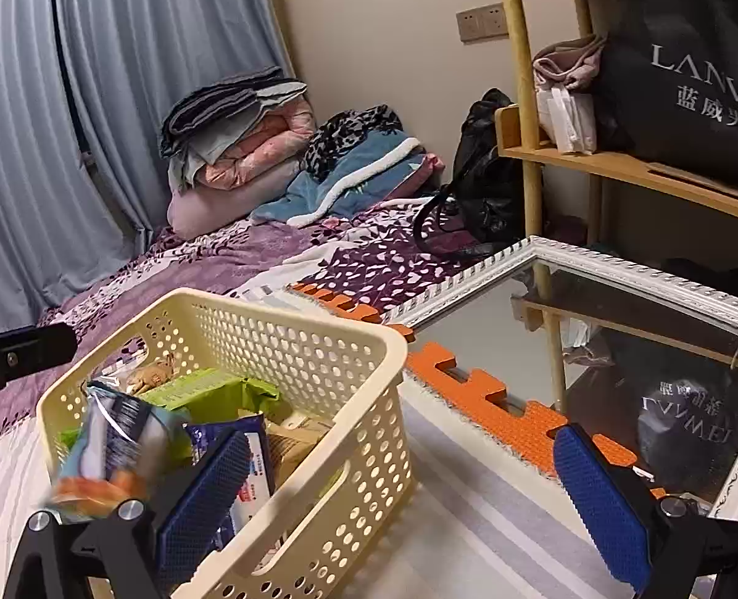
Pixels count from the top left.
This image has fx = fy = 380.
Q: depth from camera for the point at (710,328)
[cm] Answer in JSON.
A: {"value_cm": 26}
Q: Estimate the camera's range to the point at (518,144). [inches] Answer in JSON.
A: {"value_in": 20}
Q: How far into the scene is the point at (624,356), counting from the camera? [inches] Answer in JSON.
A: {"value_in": 11}
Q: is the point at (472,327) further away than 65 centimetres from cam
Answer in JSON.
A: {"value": false}
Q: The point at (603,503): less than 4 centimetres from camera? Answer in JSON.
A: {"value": false}
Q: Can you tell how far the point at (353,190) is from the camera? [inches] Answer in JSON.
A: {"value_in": 43}
